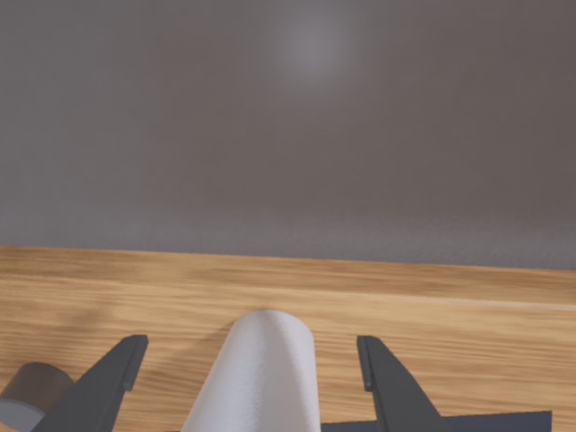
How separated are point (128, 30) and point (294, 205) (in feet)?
1.637

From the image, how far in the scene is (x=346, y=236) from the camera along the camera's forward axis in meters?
0.986

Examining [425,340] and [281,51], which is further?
[281,51]

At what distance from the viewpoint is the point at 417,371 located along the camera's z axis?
0.229m

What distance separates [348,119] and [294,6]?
0.234m

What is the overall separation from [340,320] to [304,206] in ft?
2.439

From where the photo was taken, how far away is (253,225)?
3.290 ft

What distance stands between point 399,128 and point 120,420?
70.8cm

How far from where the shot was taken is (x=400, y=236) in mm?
966

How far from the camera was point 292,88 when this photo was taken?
31.49 inches

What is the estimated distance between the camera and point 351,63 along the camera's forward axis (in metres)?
0.759

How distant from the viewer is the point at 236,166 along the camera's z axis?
3.003ft

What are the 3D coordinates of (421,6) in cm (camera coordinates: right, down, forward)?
(23.2, -36.5, 69.2)

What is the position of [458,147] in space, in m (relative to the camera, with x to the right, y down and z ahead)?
(0.352, -0.142, 0.824)

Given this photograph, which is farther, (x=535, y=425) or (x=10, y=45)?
(x=10, y=45)

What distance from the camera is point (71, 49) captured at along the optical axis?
81.2 centimetres
